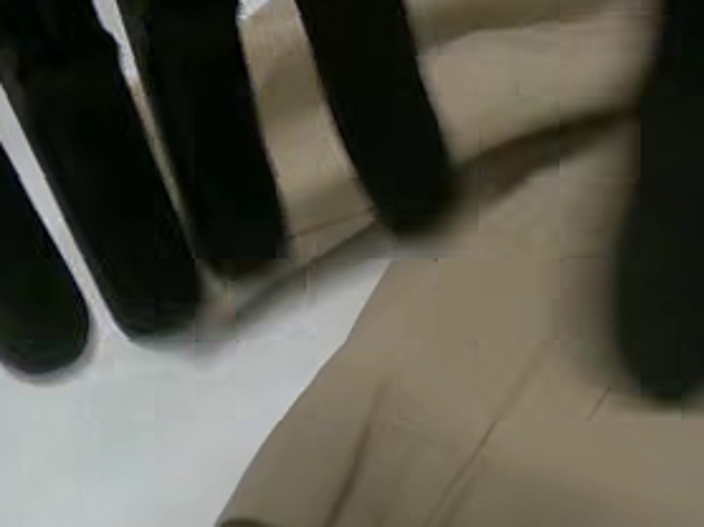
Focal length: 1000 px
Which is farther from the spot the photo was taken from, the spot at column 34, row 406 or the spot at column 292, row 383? the spot at column 34, row 406
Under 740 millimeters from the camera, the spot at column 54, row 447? yep
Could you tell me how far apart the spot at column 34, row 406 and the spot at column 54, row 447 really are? ~36 millimeters
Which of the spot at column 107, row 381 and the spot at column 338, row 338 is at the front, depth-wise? the spot at column 338, row 338
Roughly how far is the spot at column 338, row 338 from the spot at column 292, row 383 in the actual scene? ~22 millimeters
